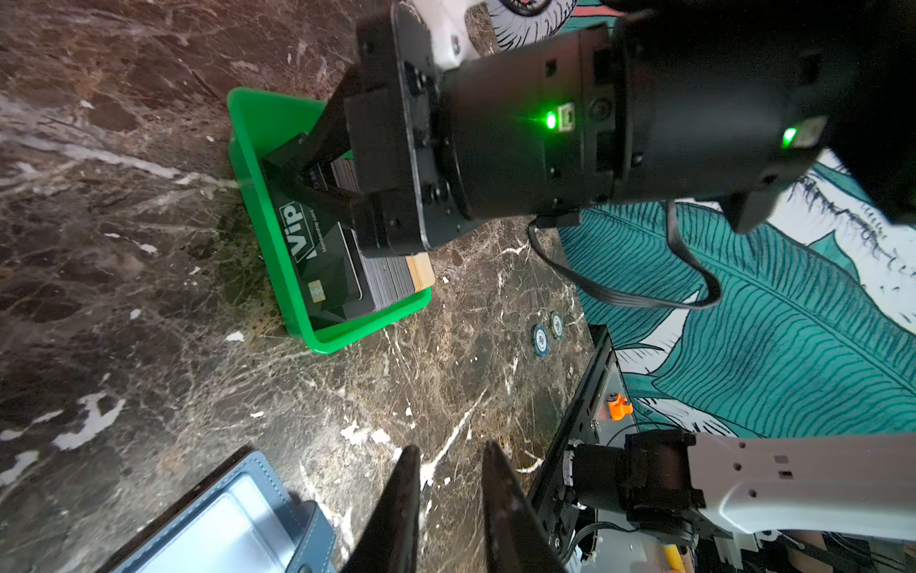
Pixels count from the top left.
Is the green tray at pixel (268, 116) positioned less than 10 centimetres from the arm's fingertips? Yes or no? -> No
